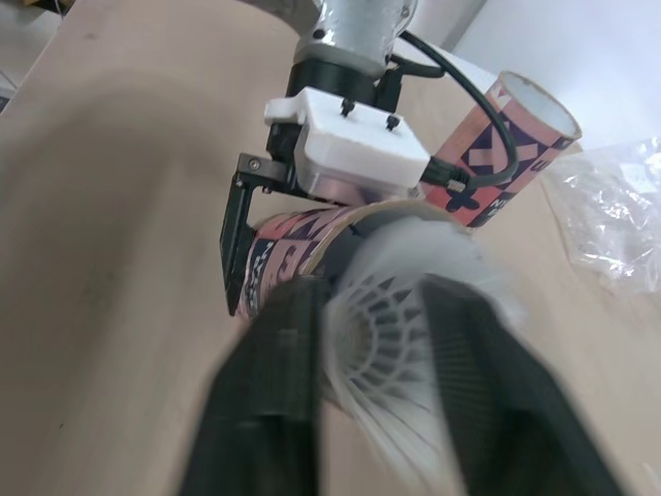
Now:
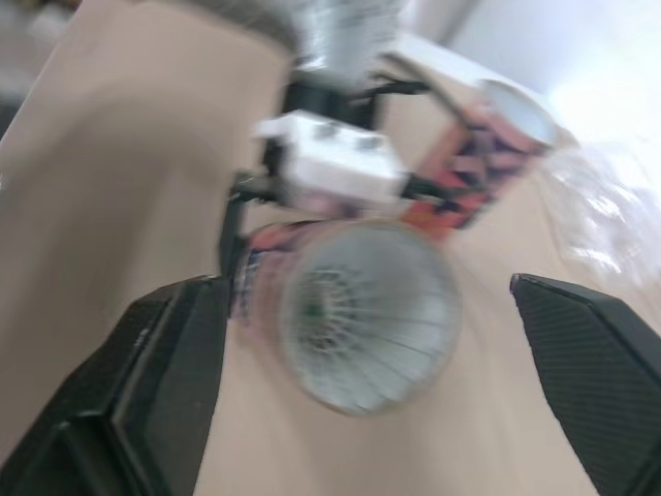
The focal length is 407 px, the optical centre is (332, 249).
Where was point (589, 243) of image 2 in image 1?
[598, 246]
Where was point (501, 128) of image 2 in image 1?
[519, 119]
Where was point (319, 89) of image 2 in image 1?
[332, 65]
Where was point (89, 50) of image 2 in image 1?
[88, 39]
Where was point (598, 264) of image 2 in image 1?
[608, 267]
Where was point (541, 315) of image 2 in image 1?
on the gripper
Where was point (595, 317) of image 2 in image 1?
on the gripper
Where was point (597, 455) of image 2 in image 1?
on the gripper
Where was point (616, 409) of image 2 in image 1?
on the gripper
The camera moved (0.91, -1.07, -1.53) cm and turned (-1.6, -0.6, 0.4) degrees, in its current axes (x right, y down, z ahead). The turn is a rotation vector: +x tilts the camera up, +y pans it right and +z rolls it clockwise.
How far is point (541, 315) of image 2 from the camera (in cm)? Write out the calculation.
In image 1: it moves with the camera, so can't triangulate
Estimated depth: about 9.0 cm
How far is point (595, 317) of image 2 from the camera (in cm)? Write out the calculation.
In image 1: it moves with the camera, so can't triangulate
Estimated depth: about 7.2 cm
